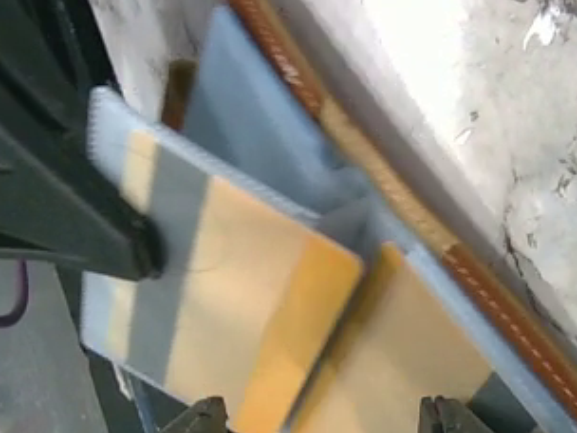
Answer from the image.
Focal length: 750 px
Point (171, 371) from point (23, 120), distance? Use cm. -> 7
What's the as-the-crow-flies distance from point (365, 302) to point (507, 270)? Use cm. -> 3
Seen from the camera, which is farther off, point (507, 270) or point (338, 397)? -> point (338, 397)
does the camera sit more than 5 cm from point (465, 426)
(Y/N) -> Y.
